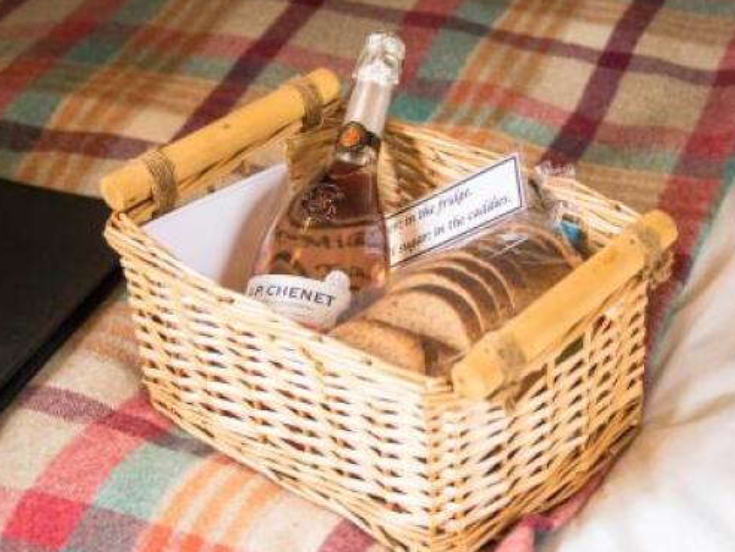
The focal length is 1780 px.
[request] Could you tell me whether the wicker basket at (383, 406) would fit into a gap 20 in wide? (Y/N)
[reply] Y
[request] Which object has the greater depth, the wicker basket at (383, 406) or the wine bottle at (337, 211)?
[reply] wine bottle
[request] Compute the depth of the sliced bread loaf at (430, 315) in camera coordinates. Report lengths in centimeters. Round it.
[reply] 120
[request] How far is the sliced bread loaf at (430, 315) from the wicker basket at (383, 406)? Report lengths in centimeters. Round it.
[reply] 9
